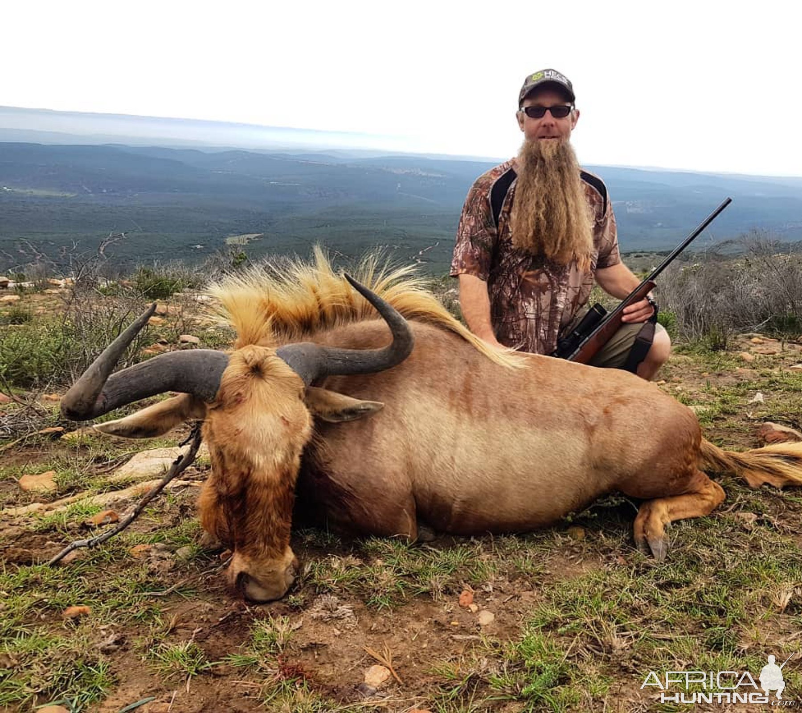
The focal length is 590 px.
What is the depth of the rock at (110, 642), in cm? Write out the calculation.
Edge pixels: (101, 652), (123, 634)
Real span: about 11.6 cm
Span in the image = sqrt((123 - 101)^2 + (652 - 634)^2) = 28 px
Distance from the camera = focal length * real span / span in the image = 590 * 11.6 / 28 = 244.4 cm
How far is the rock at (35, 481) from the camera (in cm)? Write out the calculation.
Edge pixels: (19, 486), (56, 480)
Real span: about 26.8 cm
Span in the image = sqrt((56 - 19)^2 + (486 - 480)^2) = 37 px
Distance from the camera = focal length * real span / span in the image = 590 * 26.8 / 37 = 427.4 cm
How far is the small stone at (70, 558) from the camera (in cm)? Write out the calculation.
Edge pixels: (59, 563), (84, 550)
Real span: about 14.5 cm
Span in the image = sqrt((84 - 59)^2 + (563 - 550)^2) = 28 px
Distance from the camera = focal length * real span / span in the image = 590 * 14.5 / 28 = 305.5 cm
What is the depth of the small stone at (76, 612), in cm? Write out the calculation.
Edge pixels: (62, 615), (90, 608)
Real span: about 12.6 cm
Span in the image = sqrt((90 - 62)^2 + (615 - 608)^2) = 29 px
Distance from the camera = focal length * real span / span in the image = 590 * 12.6 / 29 = 256.3 cm
